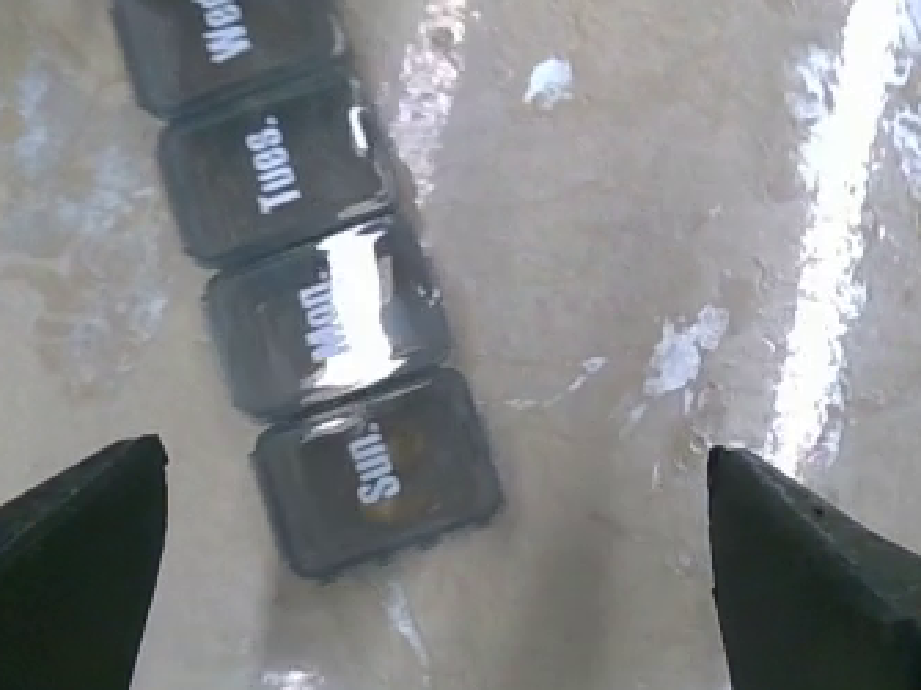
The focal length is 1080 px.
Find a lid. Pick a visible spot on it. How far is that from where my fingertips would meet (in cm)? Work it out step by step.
Where the fingertips would meet: at (434, 477), depth ~ 14.8 cm
Lid: at (386, 471), depth ~ 18.2 cm
Ahead = object depth - fingertip depth = 18.2 - 14.8 = 3.4 cm
Right of the fingertips ~ -1.0 cm
Down from the fingertips ~ 0.5 cm
Straight-line distance = sqrt(ahead**2 + right**2 + down**2) = sqrt(3.4**2 + (-1.0)**2 + 0.5**2) = 3.6 cm
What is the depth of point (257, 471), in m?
0.184
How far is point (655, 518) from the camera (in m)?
0.201
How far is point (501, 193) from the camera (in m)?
0.209
